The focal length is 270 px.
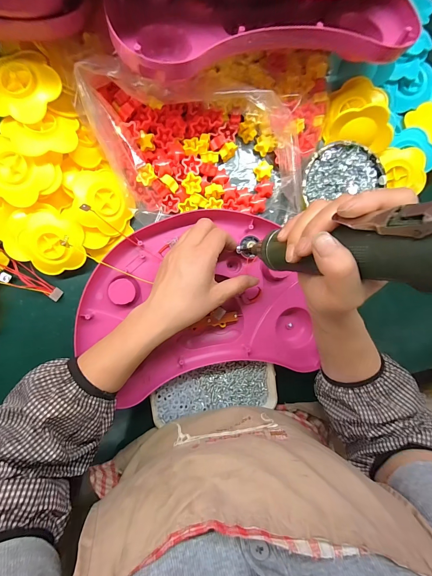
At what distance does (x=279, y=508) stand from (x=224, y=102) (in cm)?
43.2

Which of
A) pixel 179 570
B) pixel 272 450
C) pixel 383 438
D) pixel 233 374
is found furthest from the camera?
pixel 233 374

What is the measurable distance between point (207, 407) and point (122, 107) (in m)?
0.41

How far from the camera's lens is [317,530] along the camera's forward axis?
6.91 inches

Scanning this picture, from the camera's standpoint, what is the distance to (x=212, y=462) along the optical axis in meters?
0.22

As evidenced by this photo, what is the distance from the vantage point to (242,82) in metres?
0.37

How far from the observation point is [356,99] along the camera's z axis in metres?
0.39

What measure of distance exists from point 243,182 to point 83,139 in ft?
0.71

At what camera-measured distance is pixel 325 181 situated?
386 millimetres

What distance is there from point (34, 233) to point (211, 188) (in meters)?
0.23

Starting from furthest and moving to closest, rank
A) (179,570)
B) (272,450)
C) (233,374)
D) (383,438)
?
1. (233,374)
2. (383,438)
3. (272,450)
4. (179,570)

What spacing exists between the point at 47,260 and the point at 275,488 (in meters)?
0.34

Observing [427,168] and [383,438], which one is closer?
[383,438]

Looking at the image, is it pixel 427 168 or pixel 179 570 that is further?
pixel 427 168

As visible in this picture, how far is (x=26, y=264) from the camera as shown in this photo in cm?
34.1

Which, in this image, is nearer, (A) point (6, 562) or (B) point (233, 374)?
(A) point (6, 562)

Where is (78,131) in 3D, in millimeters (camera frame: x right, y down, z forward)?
(-167, -187, 321)

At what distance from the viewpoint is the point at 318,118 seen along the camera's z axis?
39.1 centimetres

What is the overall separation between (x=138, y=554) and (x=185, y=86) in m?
0.45

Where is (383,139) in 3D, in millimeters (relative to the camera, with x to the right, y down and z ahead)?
(218, -195, 386)

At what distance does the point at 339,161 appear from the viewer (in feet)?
1.26

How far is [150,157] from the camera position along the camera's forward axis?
0.36 meters

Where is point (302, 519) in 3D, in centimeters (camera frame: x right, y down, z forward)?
(5.7, 15.5, 18.2)
